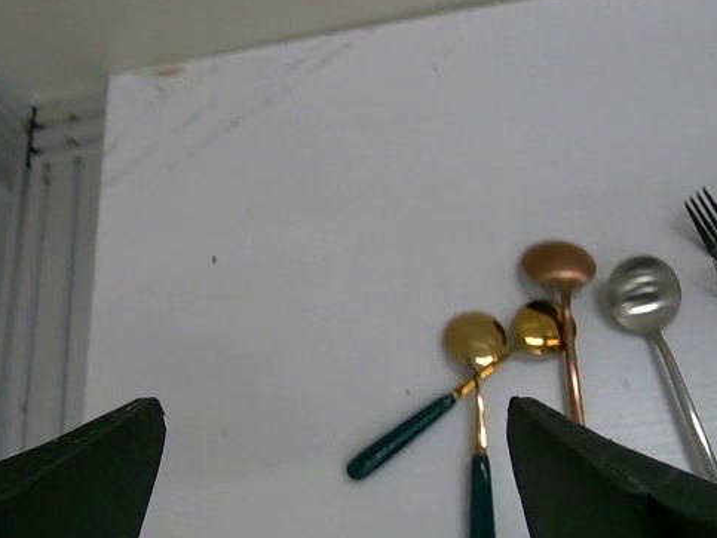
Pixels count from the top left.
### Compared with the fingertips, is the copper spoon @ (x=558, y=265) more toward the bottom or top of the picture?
top

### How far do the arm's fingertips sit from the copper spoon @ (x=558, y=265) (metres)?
0.290

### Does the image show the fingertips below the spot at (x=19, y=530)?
no

